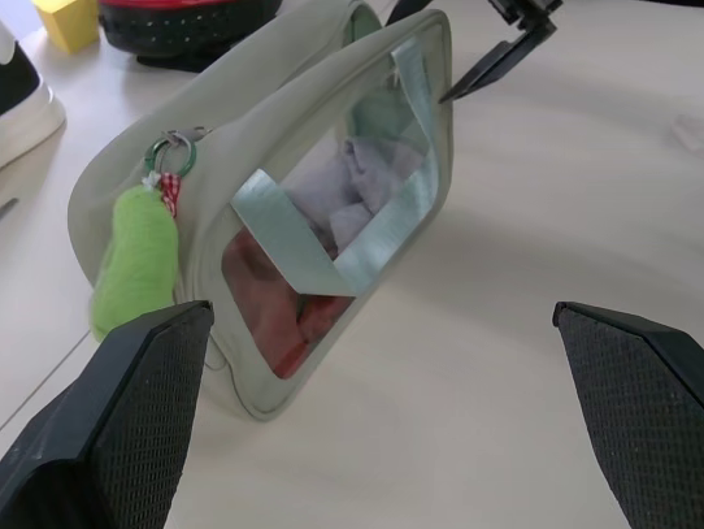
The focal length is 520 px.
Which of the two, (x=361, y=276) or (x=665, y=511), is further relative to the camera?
(x=361, y=276)

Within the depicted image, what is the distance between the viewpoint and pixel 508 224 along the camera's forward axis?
0.383 meters

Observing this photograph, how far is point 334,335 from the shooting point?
0.317 m

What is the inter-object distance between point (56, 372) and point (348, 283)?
196 mm

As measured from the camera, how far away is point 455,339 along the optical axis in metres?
0.318

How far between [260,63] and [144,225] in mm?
124

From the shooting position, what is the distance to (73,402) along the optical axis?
62mm

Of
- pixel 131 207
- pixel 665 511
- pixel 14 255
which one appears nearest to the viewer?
pixel 665 511

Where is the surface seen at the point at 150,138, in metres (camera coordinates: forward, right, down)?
(0.225, -0.088, -0.055)

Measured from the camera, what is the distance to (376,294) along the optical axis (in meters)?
0.345

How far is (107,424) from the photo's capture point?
0.059 meters

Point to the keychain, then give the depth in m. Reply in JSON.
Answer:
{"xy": [130, 261], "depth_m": 0.185}

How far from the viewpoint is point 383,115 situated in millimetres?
326

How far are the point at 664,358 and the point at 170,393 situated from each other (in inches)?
2.81

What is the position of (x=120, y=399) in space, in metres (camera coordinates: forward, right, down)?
(0.063, -0.029, 0.017)

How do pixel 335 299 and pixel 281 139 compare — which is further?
pixel 335 299

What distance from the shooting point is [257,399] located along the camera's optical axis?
0.272 metres

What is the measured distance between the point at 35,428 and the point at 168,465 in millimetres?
20
